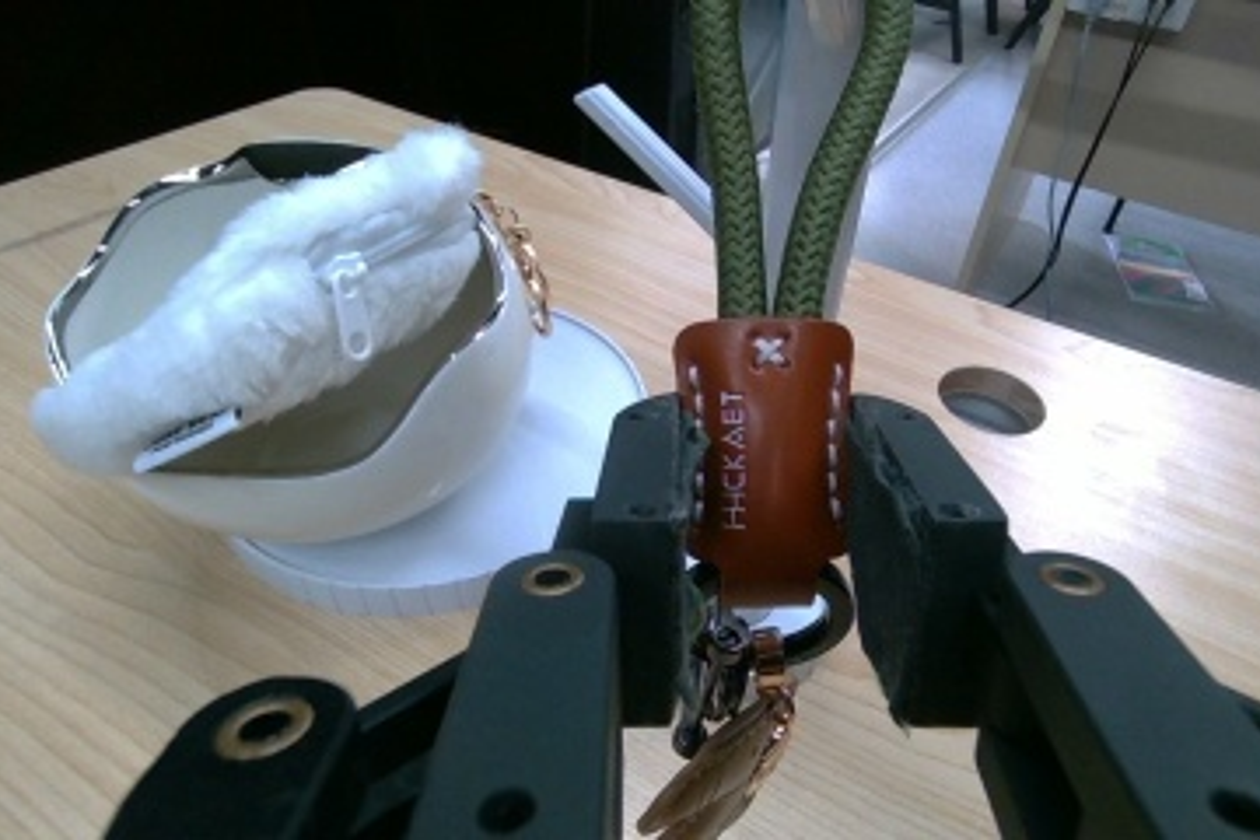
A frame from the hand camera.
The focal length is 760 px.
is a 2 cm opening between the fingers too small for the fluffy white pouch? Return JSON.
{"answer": true}
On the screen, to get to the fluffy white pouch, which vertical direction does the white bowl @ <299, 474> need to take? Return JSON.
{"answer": "up"}
